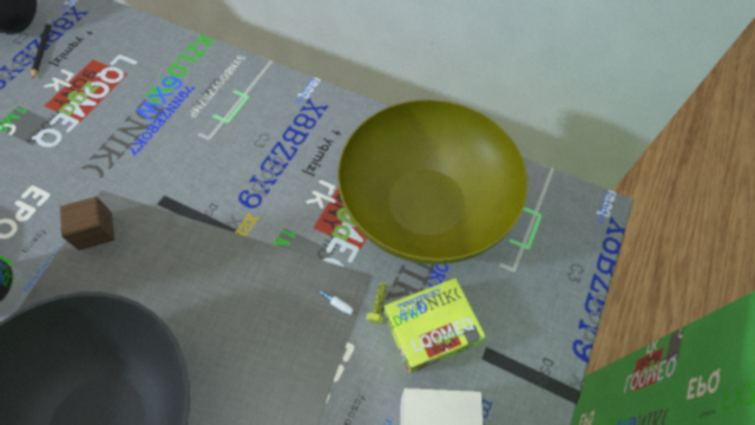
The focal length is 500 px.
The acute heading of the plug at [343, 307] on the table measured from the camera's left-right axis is 32 degrees.
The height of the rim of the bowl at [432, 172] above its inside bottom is 52mm.
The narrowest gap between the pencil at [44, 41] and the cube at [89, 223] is 209mm.
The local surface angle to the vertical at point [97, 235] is 0 degrees.
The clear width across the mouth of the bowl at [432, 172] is 168mm.
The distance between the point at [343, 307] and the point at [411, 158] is 171mm.
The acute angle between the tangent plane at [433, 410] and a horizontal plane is 0 degrees.
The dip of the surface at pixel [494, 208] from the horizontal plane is 38 degrees.
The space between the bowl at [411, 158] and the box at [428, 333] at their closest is 14mm.
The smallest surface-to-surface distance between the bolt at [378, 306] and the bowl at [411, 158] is 30mm.
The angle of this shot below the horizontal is 61 degrees.
